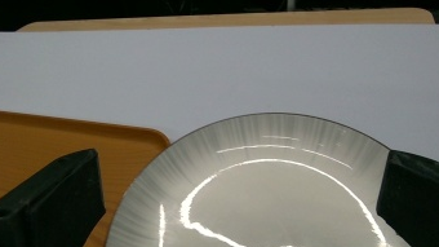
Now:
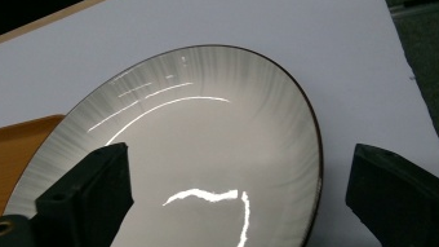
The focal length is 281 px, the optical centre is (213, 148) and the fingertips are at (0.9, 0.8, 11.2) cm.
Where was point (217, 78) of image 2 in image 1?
[332, 154]
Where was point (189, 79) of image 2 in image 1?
[301, 145]
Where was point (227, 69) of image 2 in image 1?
[347, 151]
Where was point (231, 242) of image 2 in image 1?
out of view
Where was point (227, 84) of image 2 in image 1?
[341, 163]
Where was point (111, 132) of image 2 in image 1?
[214, 168]
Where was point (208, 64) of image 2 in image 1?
[328, 139]
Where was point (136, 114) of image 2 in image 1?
[241, 159]
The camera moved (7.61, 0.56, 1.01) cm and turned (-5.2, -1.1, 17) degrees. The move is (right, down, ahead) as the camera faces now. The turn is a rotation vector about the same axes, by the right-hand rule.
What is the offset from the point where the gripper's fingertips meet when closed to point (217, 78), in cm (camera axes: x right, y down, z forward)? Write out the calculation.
In image 1: (332, 154)
Lens distortion: small
With the camera's turn undone = (332, 154) rotated by (5.2, 1.1, -17) degrees = (332, 92)
Disparity in x = 332 - 217 = 115 px
Pixels from centre = 332 - 213 = 119 px
Depth = (focal length × move right - pixels from centre × move ahead) / disparity = (281 × 7.61 - 119 × 1.01) / 115 = (2138.41 - 120.19) / 115 = 2018.22 / 115 = 17.5 cm
Right of the camera = (x - centre x) × depth / focal length = (217 - 213) × 17.5 / 281 = 0.2 cm
Down from the camera = (y - centre y) × depth / focal length = (78 - 148) × 17.5 / 281 = -4.4 cm
From the fingertips = (right, down, depth) - fingertips = (0.2, -4.4, 17.5) - (0.9, 0.8, 11.2) = (-0.7, -5.2, 6.3) cm
Between the fingers? no
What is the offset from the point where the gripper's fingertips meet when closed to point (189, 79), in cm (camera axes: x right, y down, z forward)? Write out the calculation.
In image 1: (301, 145)
Lens distortion: small
With the camera's turn undone = (301, 145) rotated by (5.2, 1.1, -17) degrees = (299, 93)
Disparity in x = 299 - 189 = 110 px
Pixels from centre = 299 - 213 = 86 px
Depth = (focal length × move right - pixels from centre × move ahead) / disparity = (281 × 7.61 - 86 × 1.01) / 110 = (2138.41 - 86.86) / 110 = 2051.55 / 110 = 18.7 cm
Right of the camera = (x - centre x) × depth / focal length = (189 - 213) × 18.7 / 281 = -1.6 cm
Down from the camera = (y - centre y) × depth / focal length = (79 - 148) × 18.7 / 281 = -4.6 cm
From the fingertips = (right, down, depth) - fingertips = (-1.6, -4.6, 18.7) - (0.9, 0.8, 11.2) = (-2.5, -5.4, 7.5) cm
Between the fingers? no
